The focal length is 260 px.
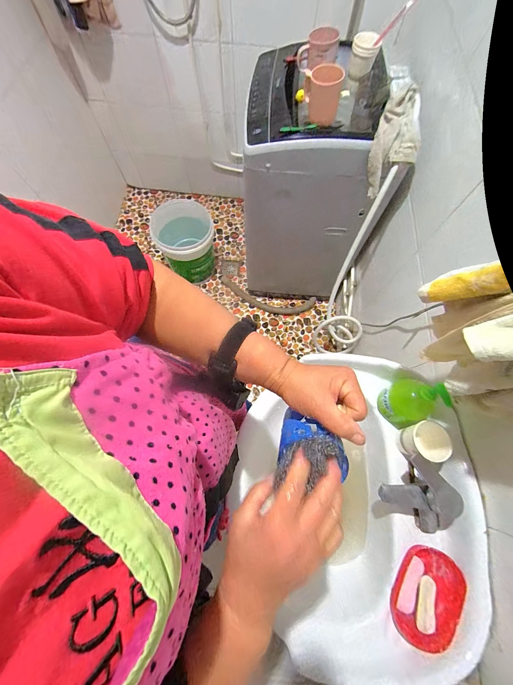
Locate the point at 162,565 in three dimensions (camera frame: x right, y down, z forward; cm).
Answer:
(-4.4, 10.4, 11.9)

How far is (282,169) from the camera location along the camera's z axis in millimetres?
778

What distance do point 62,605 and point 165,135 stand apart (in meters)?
1.857

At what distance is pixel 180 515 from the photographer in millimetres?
162

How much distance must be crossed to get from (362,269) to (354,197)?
1.166 feet

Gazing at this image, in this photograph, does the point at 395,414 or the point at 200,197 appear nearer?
the point at 395,414

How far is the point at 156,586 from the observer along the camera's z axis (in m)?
0.112

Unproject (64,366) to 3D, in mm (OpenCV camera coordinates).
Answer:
(-111, 14, 148)

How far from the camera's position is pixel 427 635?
0.442 metres

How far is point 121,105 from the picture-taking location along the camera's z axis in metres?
1.280

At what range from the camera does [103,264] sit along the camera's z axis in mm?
219

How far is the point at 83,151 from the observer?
1468mm

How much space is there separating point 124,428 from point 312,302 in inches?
55.21

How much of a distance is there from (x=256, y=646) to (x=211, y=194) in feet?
6.370

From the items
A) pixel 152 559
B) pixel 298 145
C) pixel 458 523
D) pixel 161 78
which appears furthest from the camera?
pixel 161 78

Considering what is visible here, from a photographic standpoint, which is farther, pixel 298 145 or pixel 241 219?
pixel 241 219

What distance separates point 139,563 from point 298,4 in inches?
69.09

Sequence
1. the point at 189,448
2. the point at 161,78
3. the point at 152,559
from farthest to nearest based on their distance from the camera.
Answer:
the point at 161,78, the point at 189,448, the point at 152,559

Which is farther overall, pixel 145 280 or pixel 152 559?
pixel 145 280

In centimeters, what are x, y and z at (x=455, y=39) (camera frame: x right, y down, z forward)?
(69.2, -105.1, 88.6)

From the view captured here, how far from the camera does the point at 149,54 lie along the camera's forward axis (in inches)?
43.64

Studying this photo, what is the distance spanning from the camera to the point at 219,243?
1635 mm

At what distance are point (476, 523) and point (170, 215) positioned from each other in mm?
1639
